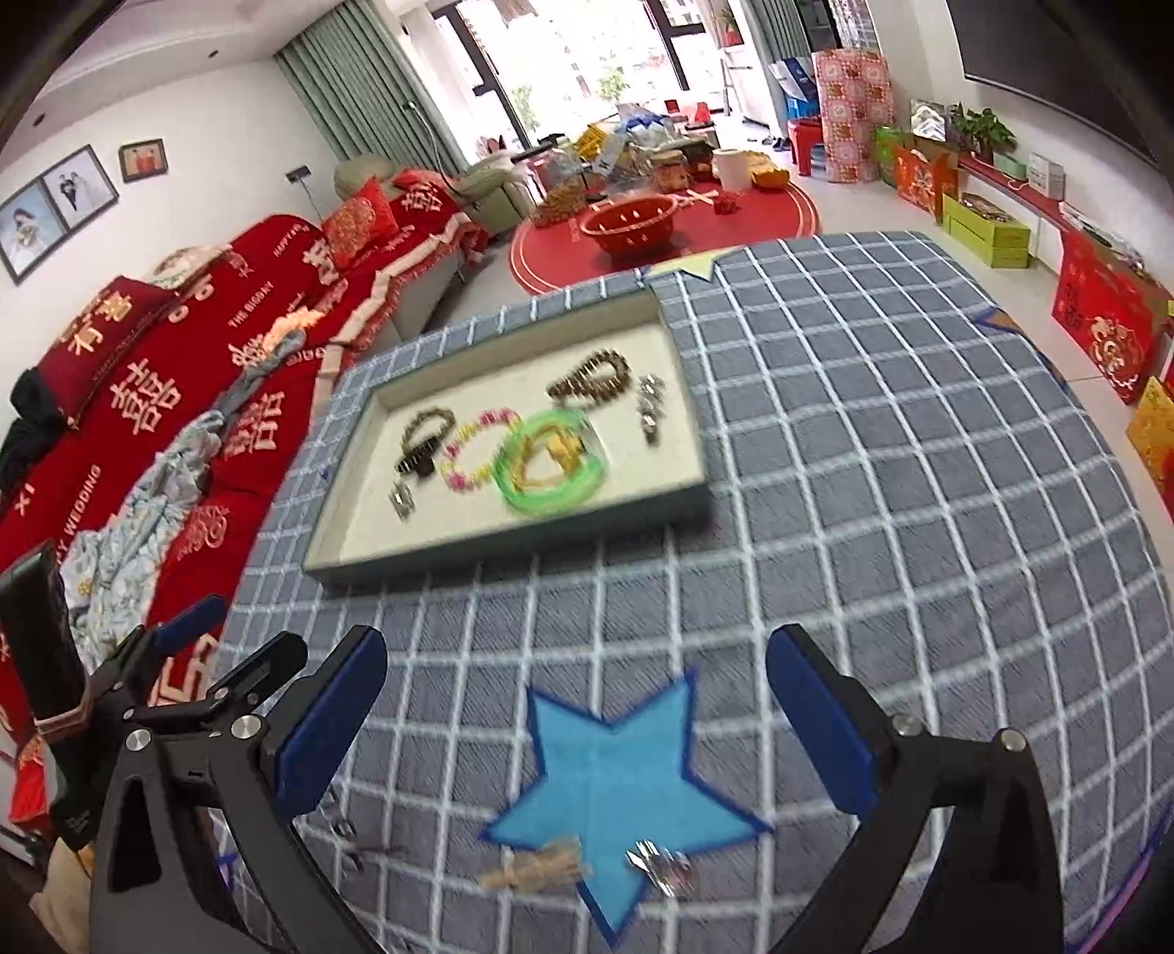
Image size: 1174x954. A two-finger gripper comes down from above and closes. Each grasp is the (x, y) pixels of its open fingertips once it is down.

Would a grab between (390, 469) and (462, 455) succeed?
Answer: Yes

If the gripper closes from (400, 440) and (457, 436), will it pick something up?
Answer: Yes

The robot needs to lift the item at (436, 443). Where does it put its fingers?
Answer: [[395, 450], [457, 438]]

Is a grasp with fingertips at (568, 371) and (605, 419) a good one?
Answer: Yes

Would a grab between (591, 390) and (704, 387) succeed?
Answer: No

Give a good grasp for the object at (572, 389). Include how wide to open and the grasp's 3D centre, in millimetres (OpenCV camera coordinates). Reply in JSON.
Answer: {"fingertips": [[561, 374], [621, 416]], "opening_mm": 83, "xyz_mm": [10, -80, 326]}

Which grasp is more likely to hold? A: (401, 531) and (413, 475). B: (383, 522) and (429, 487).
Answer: B

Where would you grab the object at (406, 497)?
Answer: [[386, 515], [424, 488]]

